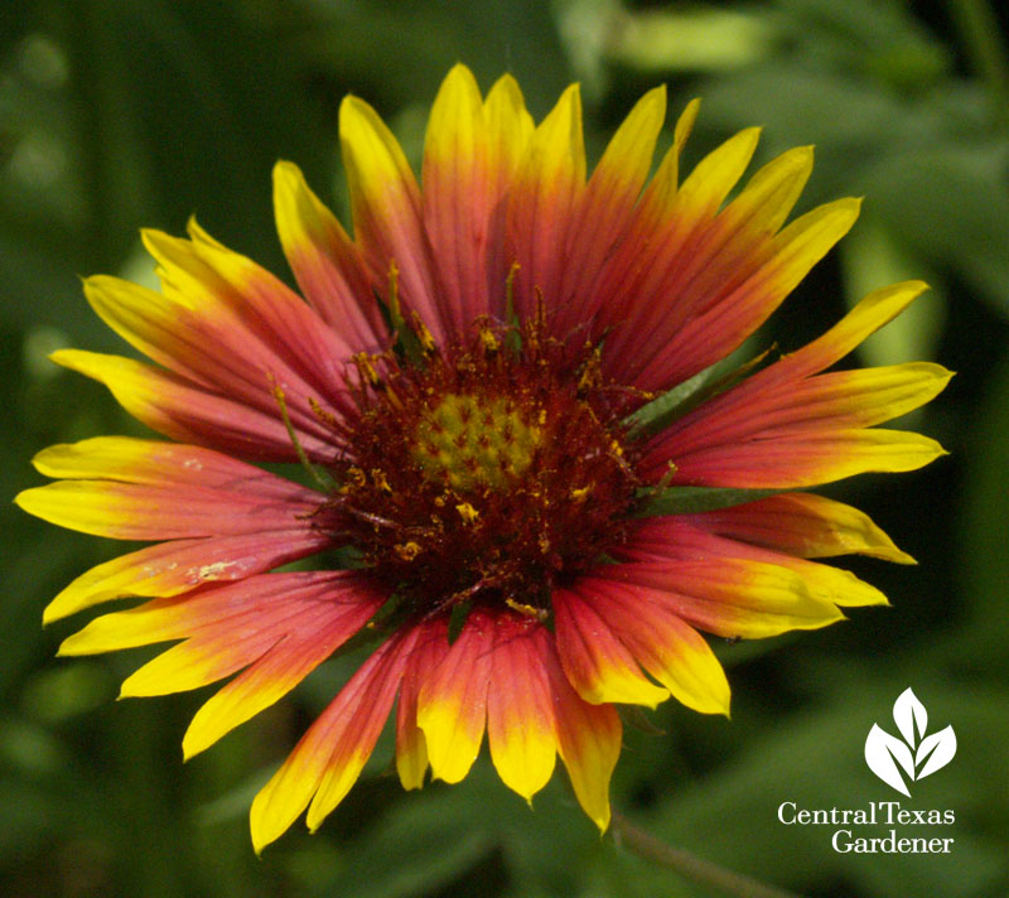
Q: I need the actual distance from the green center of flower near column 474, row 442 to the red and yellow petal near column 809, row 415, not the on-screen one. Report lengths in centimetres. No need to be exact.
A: Roughly 2 centimetres.
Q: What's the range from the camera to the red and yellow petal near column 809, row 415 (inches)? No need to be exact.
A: I'd estimate 4 inches.
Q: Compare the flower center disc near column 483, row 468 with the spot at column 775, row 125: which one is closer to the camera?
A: The flower center disc near column 483, row 468, by the look of it.
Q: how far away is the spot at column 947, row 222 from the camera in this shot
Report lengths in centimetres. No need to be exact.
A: That's 14 centimetres.
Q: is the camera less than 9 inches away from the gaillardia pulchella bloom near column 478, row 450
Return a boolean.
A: true
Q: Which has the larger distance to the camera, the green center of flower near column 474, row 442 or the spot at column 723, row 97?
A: That's the spot at column 723, row 97.
